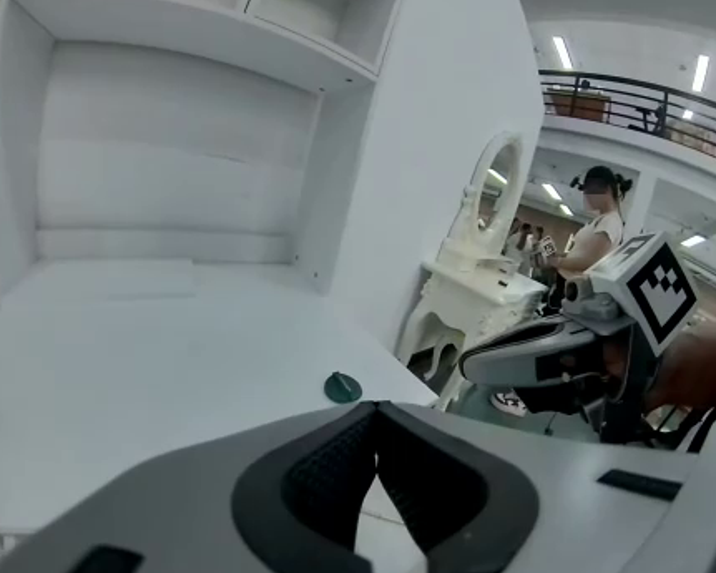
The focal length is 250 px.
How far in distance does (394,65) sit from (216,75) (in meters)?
0.567

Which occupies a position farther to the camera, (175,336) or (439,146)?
(439,146)

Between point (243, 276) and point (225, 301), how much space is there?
0.443 ft

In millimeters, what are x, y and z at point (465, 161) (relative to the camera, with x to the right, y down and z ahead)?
(532, -621, 1103)

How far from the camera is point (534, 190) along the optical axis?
3.792 m

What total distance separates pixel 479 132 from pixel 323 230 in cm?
104.1

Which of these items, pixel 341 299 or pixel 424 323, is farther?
pixel 424 323

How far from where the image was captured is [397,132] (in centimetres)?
81.0

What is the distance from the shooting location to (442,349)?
4.847 feet

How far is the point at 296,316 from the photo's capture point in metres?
0.504

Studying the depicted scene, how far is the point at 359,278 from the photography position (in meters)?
1.022

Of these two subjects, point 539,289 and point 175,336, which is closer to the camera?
point 175,336

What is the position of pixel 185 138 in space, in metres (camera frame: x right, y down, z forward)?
(-0.409, -0.342, 0.475)

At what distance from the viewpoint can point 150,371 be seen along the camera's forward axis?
27.5 centimetres

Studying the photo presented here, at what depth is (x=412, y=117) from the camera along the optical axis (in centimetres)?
81.3

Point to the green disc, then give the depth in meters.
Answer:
(343, 389), 0.338 meters

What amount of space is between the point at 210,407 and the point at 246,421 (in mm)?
48

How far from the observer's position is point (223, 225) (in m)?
0.620
